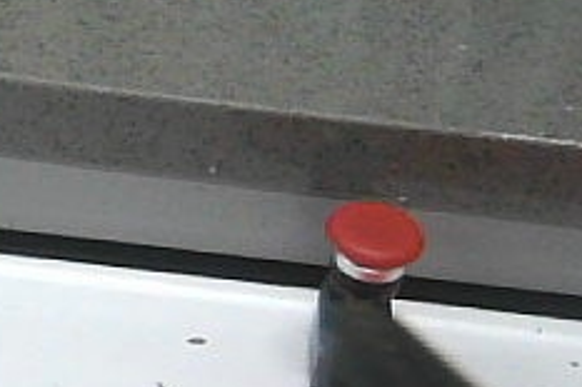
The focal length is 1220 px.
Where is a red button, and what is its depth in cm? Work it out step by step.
Location: (375, 235)
Opposite edges: (328, 234), (423, 234)
Apparent span = 423 − 328 = 95 px
Physical span ≈ 3.8 cm
Distance = focal length × physical span / apparent span = 1220 × 3.8 / 95 = 48.8 cm
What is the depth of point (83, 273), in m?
0.574
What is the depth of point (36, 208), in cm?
57.4
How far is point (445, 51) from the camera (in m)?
0.592
